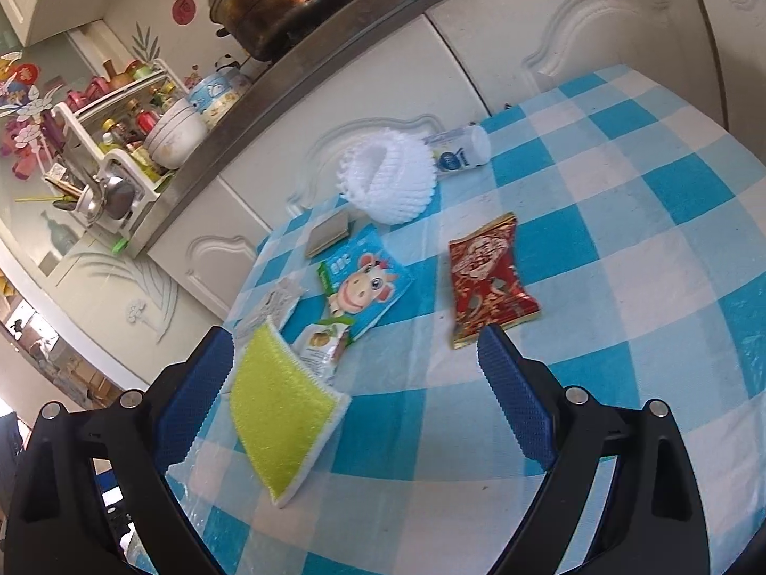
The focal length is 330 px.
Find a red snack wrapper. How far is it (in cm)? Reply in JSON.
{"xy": [490, 294], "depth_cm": 17.2}
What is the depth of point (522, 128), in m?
0.303
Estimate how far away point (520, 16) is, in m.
0.283
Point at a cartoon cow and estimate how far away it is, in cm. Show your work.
Location: (369, 285)
Edges: (349, 314), (386, 261)
Size in pixels = √((386 − 349)² + (314 − 261)²) = 65 px
True size ≈ 5.1 cm
Distance = focal length × true size / size in pixels = 330 × 5.1 / 65 = 25.9 cm
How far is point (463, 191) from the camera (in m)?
0.293
